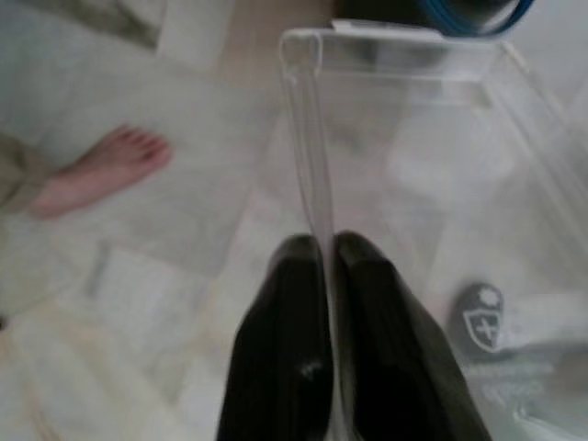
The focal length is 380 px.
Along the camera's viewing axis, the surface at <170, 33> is 26 in out.
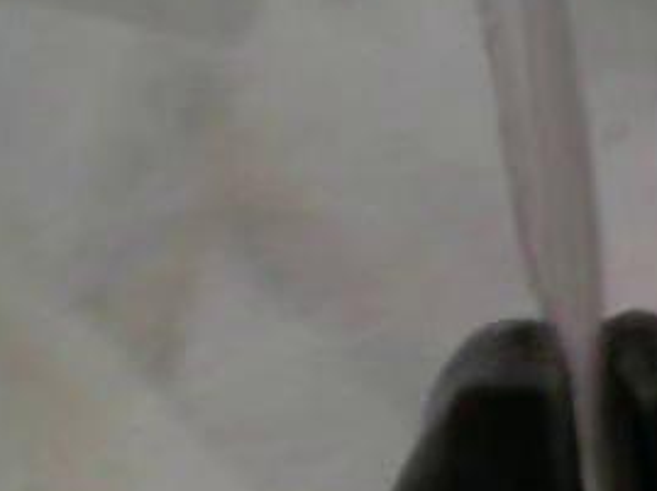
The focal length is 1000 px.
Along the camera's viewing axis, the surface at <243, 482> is 25 in out.
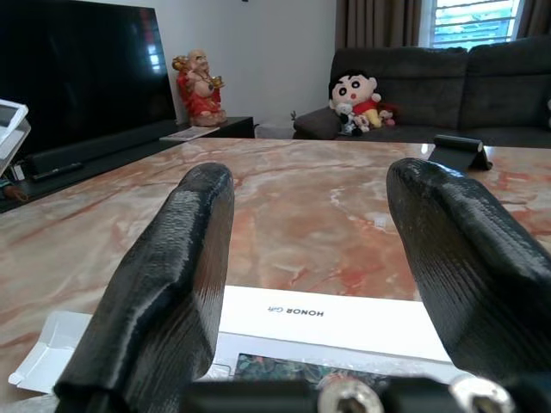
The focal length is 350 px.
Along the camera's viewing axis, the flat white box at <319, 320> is 9 in out.
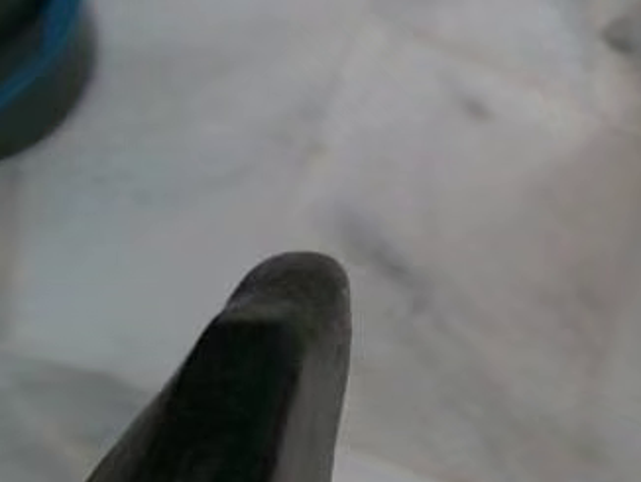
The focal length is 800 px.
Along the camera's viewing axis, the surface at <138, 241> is 28 in out.
